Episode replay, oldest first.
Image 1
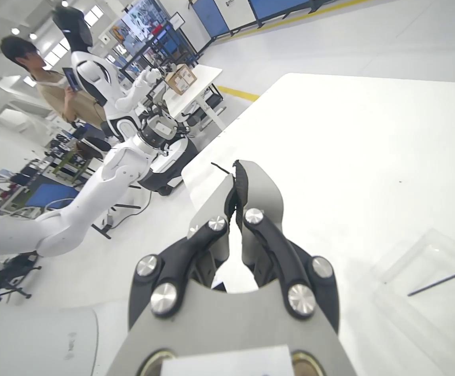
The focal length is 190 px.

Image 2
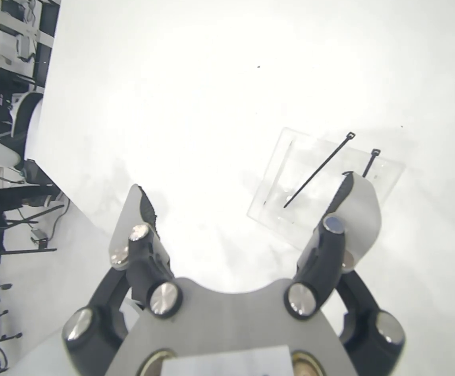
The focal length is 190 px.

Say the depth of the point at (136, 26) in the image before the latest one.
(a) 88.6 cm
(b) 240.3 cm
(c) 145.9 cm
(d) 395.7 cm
d
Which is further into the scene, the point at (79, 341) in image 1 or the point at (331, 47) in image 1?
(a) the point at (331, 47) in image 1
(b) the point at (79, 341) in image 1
a
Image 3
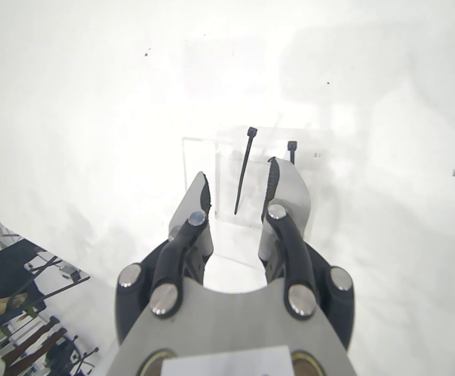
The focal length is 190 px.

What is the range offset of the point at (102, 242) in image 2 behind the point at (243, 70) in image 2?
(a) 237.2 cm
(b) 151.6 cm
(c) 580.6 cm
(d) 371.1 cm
b
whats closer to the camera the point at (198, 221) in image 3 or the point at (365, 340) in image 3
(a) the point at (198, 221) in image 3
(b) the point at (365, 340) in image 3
a
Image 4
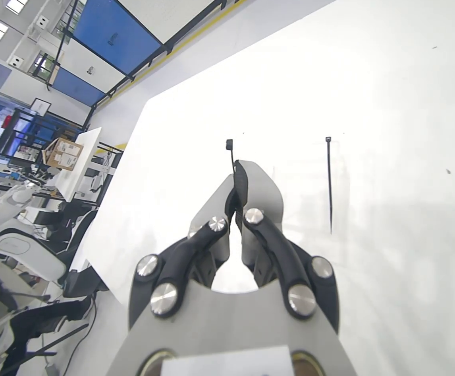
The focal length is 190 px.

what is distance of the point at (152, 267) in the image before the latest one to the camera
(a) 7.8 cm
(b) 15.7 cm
a
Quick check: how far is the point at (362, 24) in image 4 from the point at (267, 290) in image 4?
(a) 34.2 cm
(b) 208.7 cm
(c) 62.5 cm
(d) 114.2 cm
a
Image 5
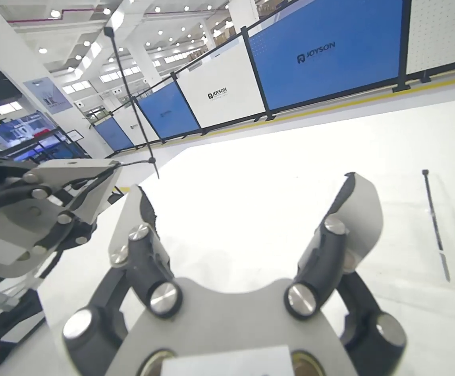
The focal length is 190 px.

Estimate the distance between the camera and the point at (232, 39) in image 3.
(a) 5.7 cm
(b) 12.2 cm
b
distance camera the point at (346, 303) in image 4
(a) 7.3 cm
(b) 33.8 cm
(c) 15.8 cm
c
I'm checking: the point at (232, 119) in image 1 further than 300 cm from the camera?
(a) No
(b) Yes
a
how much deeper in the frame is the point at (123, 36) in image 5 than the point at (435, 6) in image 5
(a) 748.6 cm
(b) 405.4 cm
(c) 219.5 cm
b
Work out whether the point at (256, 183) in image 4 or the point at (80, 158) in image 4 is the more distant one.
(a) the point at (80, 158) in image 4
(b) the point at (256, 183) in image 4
a
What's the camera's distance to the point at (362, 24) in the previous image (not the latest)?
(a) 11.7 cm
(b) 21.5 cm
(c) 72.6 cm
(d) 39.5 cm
b
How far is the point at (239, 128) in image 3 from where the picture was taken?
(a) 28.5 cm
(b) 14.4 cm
b
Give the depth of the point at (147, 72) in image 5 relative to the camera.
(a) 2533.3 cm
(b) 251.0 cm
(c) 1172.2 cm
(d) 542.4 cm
d
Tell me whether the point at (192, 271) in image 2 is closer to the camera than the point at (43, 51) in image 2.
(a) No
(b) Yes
b
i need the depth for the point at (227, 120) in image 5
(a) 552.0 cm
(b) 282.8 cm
b
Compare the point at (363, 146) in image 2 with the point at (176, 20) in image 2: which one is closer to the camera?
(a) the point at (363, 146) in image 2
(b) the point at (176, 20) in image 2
a
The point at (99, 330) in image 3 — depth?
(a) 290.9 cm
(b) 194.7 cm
a
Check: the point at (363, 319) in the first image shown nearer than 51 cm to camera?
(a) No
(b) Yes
b
